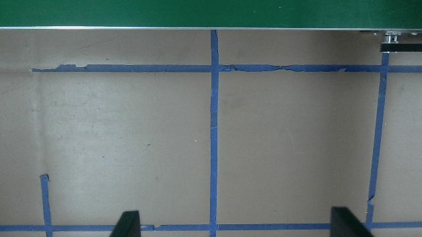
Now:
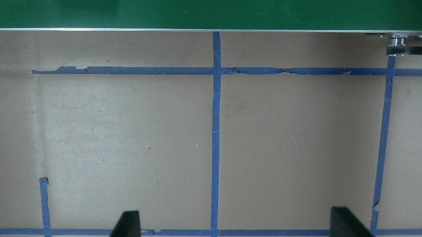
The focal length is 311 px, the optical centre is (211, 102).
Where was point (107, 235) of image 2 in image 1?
[107, 233]
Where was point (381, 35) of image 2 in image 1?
[375, 33]
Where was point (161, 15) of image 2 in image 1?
[159, 14]
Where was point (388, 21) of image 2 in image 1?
[381, 18]
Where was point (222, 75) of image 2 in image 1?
[220, 72]
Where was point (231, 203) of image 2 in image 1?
[229, 198]
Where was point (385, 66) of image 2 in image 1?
[380, 63]
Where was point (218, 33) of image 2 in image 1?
[216, 31]
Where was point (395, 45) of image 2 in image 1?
[388, 42]
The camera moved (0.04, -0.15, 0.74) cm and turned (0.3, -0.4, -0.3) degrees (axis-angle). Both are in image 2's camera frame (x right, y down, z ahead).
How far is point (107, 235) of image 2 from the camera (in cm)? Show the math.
Same point in image 1: (107, 233)
Lens distortion: small
With the camera's turn undone = (107, 233) rotated by (-0.3, 0.4, 0.3) degrees = (108, 234)
Parallax in x = 108 - 107 = 1 px, too small to triangulate
Estimated depth ~ 46.5 cm
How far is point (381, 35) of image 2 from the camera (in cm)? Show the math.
Same point in image 1: (375, 33)
Lens distortion: small
With the camera's turn undone = (375, 33) rotated by (-0.3, 0.4, 0.3) degrees = (378, 35)
Parallax in x = 378 - 381 = -3 px, too small to triangulate
Estimated depth ~ 41.1 cm
